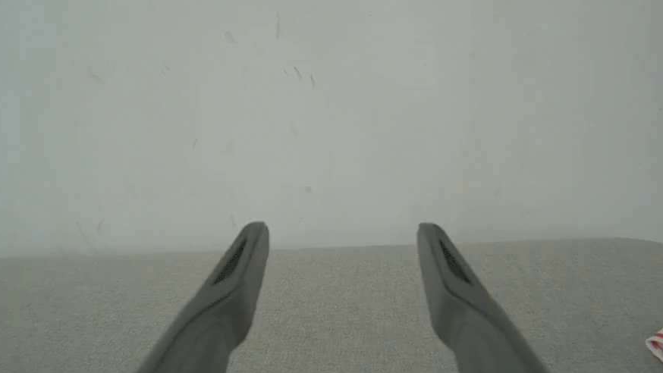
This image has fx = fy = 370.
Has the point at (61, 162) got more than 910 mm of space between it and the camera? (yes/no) no
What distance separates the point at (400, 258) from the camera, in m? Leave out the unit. 0.410
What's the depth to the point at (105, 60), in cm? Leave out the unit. 50.8
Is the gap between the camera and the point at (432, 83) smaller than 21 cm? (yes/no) no
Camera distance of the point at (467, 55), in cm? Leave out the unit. 44.7
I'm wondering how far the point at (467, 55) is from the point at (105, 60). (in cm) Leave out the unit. 47.4
